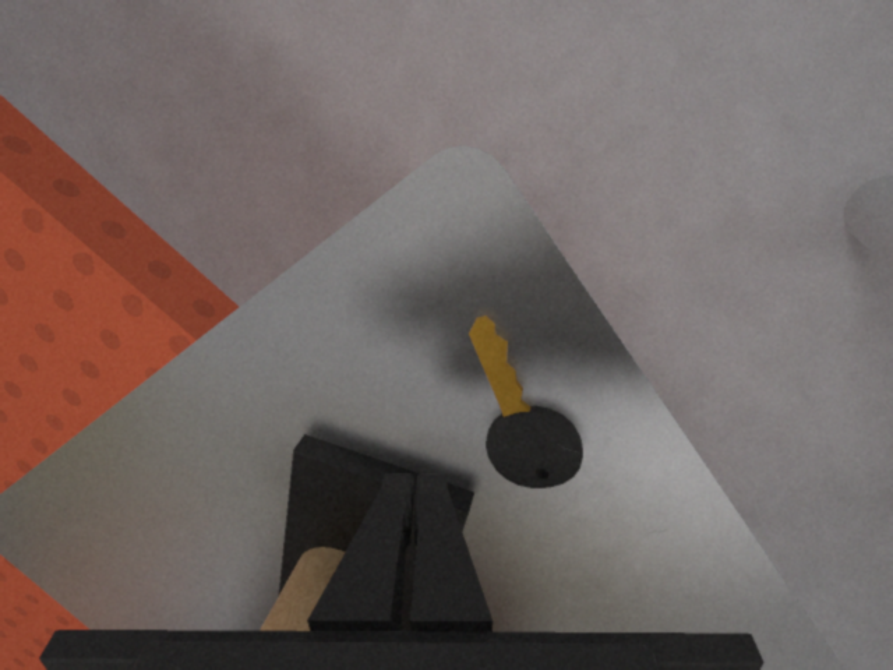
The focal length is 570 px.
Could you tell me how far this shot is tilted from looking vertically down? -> 31 degrees
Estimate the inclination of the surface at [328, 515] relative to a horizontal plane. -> 0 degrees
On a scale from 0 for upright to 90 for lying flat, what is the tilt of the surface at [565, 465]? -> 90 degrees
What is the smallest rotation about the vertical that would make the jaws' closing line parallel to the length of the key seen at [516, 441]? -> 77 degrees
